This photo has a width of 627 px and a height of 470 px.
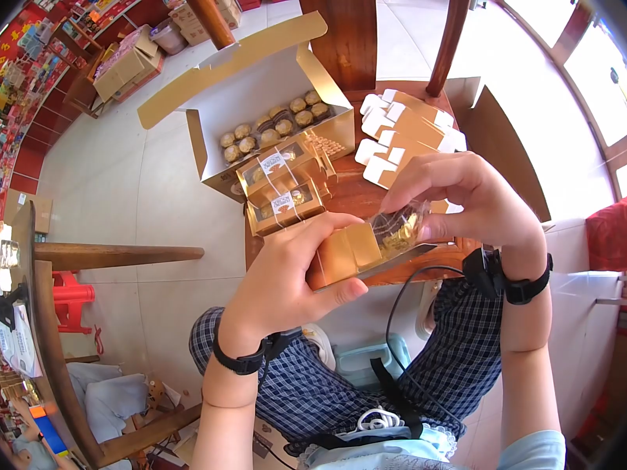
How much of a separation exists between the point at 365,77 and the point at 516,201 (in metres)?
0.388

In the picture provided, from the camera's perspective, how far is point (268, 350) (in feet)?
0.847

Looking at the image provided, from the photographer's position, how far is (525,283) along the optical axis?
6.27 inches

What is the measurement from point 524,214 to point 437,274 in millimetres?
257

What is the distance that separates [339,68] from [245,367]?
18.97 inches

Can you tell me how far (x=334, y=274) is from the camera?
7.51 inches

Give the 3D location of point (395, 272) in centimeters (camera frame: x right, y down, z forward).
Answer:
(13.5, 6.1, 38.1)

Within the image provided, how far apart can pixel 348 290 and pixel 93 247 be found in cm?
62.7

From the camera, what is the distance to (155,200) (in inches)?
38.94

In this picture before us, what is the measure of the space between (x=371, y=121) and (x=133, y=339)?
4.631ft

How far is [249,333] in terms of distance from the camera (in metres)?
0.187

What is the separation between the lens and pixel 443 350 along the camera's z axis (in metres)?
0.341

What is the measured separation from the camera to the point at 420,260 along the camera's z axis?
0.375 m

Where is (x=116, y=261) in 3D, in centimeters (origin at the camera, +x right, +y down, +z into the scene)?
(-55.2, 7.4, 50.8)

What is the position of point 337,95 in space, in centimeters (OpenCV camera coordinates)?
(3.4, -18.7, 28.5)

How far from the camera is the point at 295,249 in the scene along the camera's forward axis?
0.178 metres

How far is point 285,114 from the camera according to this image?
0.414 metres
